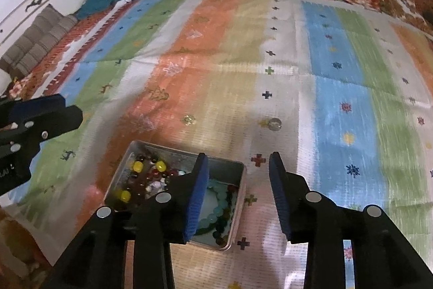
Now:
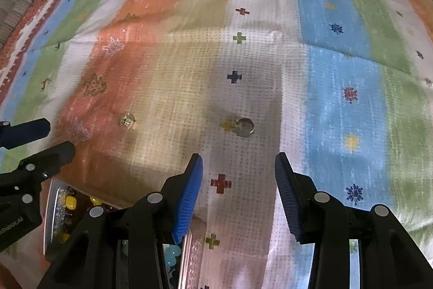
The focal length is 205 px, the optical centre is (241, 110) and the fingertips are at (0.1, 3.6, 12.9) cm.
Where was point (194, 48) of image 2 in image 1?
[238, 76]
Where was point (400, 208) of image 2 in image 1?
[392, 185]
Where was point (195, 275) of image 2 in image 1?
[237, 224]
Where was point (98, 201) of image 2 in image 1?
[164, 168]
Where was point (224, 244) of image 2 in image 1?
[261, 200]
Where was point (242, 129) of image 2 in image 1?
[273, 126]
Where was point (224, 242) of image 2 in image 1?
[260, 199]
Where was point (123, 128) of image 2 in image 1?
[184, 124]
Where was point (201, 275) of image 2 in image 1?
[241, 225]
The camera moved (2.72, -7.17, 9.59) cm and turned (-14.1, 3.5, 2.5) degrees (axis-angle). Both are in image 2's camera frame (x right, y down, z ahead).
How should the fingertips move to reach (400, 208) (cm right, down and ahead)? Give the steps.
Same point in image 1: (392, 185)
Lens distortion: too large to triangulate
Depth by eye ≈ 16.6 cm
Right of the camera ≈ 18.7 cm
Down from the camera ≈ 11.5 cm
From the fingertips = (right, down, depth) - fingertips = (18.7, 11.5, 16.6) - (0.1, 3.6, 12.9) = (18.6, 7.9, 3.7) cm
Would closing now pinch that exact spot? no
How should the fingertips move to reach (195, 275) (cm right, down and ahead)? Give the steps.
Same point in image 1: (237, 224)
Lens distortion: too large to triangulate
Depth by eye ≈ 13.6 cm
Right of the camera ≈ -4.2 cm
Down from the camera ≈ 14.8 cm
From the fingertips = (right, down, depth) - fingertips = (-4.2, 14.8, 13.6) - (0.1, 3.6, 12.9) = (-4.3, 11.2, 0.7) cm
Would closing now pinch that exact spot? no
